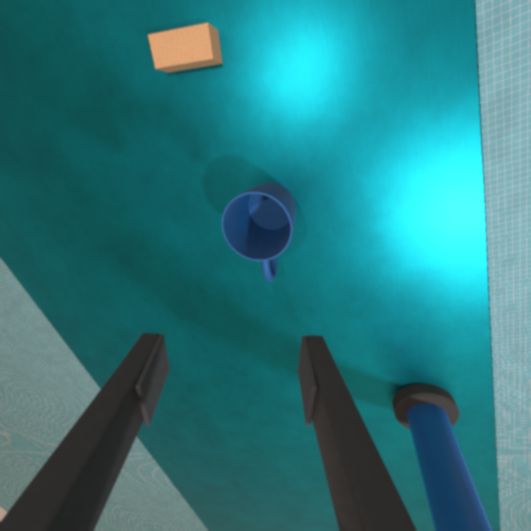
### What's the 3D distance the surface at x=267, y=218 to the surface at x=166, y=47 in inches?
8

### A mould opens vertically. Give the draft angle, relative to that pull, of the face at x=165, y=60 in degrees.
89

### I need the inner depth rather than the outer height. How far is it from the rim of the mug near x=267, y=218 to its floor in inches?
3

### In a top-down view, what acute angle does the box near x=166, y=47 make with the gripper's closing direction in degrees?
8

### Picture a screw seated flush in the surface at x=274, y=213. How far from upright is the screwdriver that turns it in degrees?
0

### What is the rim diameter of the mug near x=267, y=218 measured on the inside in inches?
3

